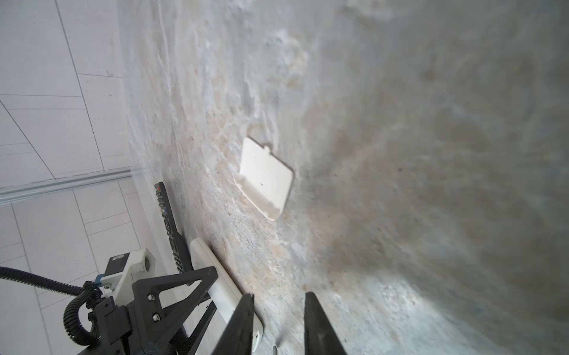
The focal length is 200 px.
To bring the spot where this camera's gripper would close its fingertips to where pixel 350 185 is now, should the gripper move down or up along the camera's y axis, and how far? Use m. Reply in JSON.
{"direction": "up", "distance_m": 0.053}

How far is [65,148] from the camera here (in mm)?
547

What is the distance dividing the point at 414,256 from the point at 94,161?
0.85m

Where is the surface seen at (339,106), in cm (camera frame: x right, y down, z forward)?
(2.8, -3.4, 8.7)

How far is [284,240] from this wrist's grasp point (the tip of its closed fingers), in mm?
49

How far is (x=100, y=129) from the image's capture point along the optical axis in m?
0.55

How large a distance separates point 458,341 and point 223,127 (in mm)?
175

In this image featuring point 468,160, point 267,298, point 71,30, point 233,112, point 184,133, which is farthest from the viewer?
point 71,30

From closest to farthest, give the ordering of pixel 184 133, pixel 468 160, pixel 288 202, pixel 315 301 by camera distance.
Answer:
pixel 468 160 → pixel 315 301 → pixel 288 202 → pixel 184 133

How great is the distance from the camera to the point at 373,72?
0.243 ft

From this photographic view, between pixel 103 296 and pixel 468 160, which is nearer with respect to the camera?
pixel 468 160

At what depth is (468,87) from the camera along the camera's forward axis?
5.7 cm

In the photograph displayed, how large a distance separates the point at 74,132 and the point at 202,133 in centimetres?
55.8

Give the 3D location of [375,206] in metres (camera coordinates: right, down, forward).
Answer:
(0.044, 0.006, 0.086)

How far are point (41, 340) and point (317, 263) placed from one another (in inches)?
32.67

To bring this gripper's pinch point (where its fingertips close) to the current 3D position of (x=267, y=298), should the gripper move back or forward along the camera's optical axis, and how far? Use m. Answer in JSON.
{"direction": "forward", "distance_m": 0.085}

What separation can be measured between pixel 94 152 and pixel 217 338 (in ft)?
2.06

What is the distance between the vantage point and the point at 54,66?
0.38 metres

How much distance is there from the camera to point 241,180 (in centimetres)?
15.8

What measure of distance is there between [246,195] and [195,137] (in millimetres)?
101

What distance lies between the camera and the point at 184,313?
7.49 inches

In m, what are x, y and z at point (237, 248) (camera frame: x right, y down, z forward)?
(-0.037, 0.054, 0.202)

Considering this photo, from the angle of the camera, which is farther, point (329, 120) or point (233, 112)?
point (233, 112)

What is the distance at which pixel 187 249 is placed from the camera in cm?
35.2

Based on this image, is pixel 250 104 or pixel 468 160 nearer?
pixel 468 160

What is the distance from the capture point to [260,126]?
12.9 cm

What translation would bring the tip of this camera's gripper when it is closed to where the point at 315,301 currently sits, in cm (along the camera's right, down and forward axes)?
(1.8, -0.8, -1.2)
